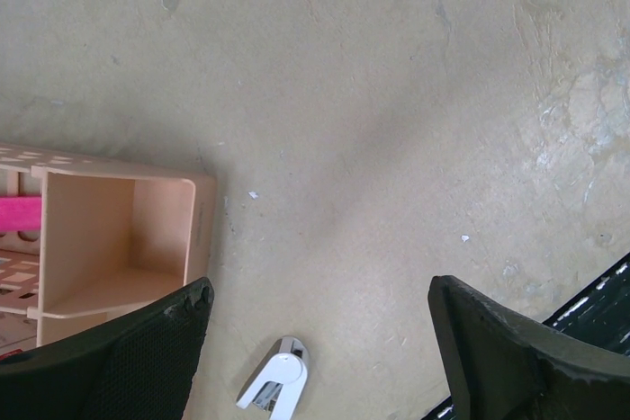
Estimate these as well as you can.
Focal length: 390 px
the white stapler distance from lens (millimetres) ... 296
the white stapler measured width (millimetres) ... 39
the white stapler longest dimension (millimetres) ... 59
